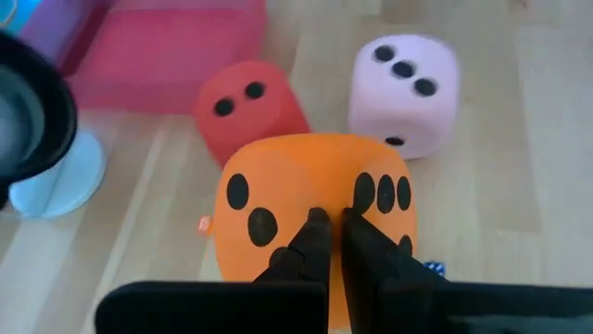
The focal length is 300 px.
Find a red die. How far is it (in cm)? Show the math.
Position in the image: (247, 110)
Endpoints: (198, 126), (291, 90)
Span in pixels = sqrt((291 - 198)^2 + (126 - 90)^2) = 100 px
Physical span: about 8.0 cm
Distance = focal length * physical span / span in pixels = 300 * 8.0 / 100 = 24.0 cm
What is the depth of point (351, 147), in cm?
12.3
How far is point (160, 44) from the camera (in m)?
0.398
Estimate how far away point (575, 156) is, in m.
0.275
